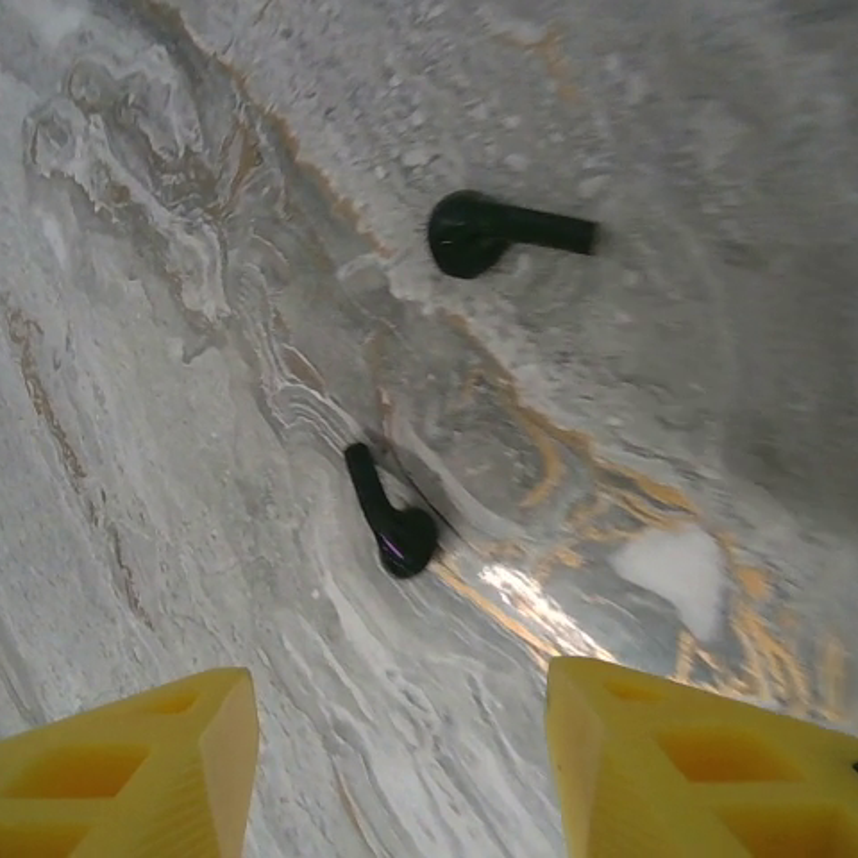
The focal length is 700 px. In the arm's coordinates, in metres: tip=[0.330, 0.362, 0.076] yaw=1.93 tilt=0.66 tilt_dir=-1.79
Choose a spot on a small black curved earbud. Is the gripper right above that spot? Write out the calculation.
Small black curved earbud: at (403, 531)
Spot straight below the gripper: (554, 577)
Error right in the image ≈ -0.030 m
Error up in the image ≈ 0.007 m
Image right, in the arm's axes = (cos(yaw), sin(yaw)) = (cos(1.93), sin(1.93)) = (-0.352, 0.936)
Image up, in the arm's axes = (-sin(yaw), cos(yaw)) = (-0.936, -0.352)
Move = error right × image right + error up × image up = -0.030 × (-0.352, 0.936) + 0.007 × (-0.936, -0.352) = (0.004, -0.031) m
Goal = tip + move = (0.330, 0.362) + (0.004, -0.031) = (0.334, 0.331) m
Length of the move = √(0.004² + (-0.031)²) = 0.031 m
Lined up (within 0.02 m)? 0.031 ≥ 0.02, so no
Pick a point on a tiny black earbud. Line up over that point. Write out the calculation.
Tiny black earbud: at (474, 227)
Spot straight below the gripper: (554, 577)
Error right in the image ≈ -0.012 m
Error up in the image ≈ 0.068 m
Image right, in the arm's axes = (cos(yaw), sin(yaw)) = (cos(1.93), sin(1.93)) = (-0.352, 0.936)
Image up, in the arm's axes = (-sin(yaw), cos(yaw)) = (-0.936, -0.352)
Move = error right × image right + error up × image up = -0.012 × (-0.352, 0.936) + 0.068 × (-0.936, -0.352) = (-0.059, -0.035) m
Goal = tip + move = (0.330, 0.362) + (-0.059, -0.035) = (0.271, 0.327) m
Length of the move = √((-0.059)² + (-0.035)²) = 0.069 m
Lined up to begin with (within 0.02 m)? 0.069 ≥ 0.02, so no
